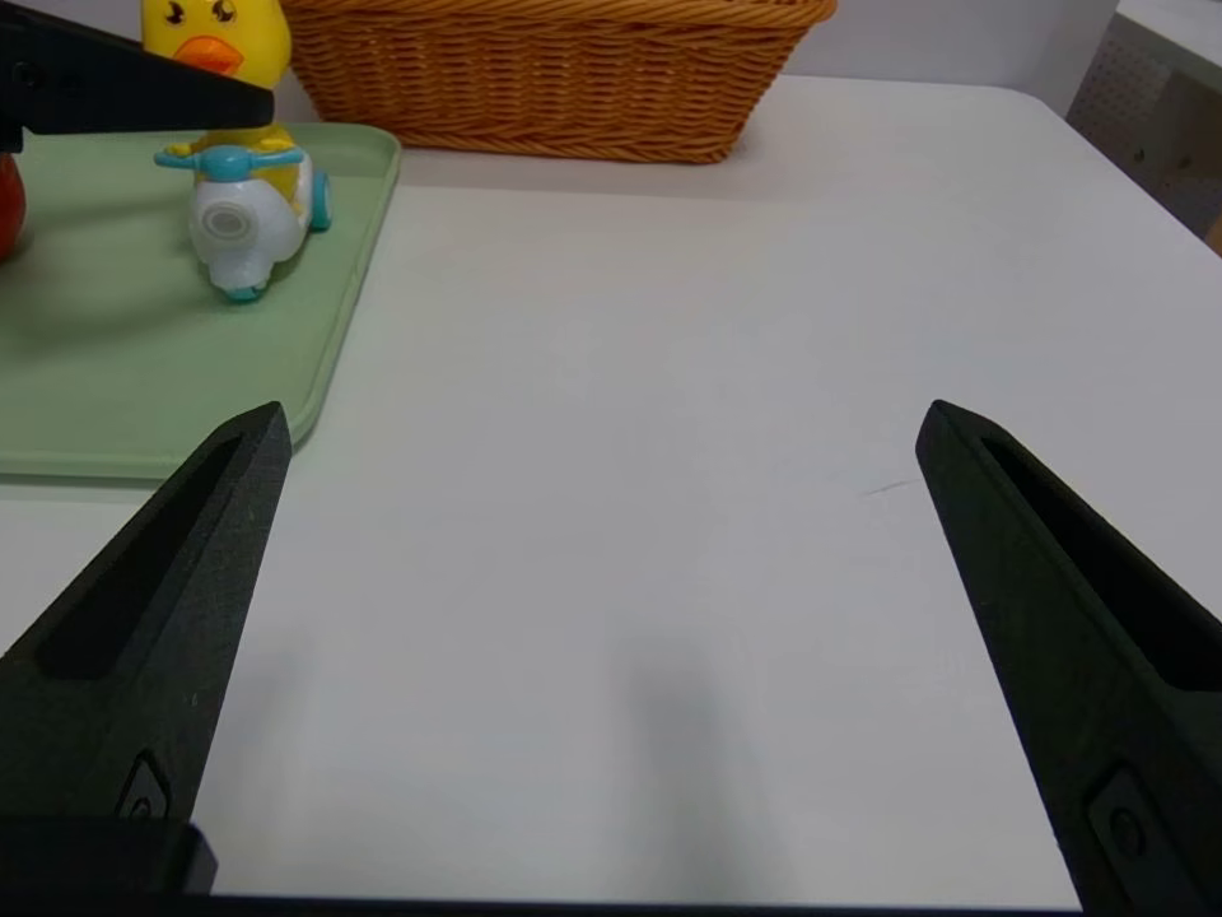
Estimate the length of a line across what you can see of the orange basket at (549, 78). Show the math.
Actual span ~ 23.7 cm
Edge pixels: (302, 81), (770, 81)
Span in the image = 770 - 302 = 468 px
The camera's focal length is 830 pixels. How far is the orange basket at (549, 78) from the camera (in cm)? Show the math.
Depth = focal length * actual span / span in the image = 830 * 23.7 / 468 = 42.0 cm
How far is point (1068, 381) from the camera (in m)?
0.316
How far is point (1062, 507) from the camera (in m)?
0.095
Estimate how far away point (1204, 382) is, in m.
0.318
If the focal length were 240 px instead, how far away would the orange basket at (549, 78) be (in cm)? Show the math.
Depth = focal length * actual span / span in the image = 240 * 23.7 / 468 = 12.2 cm
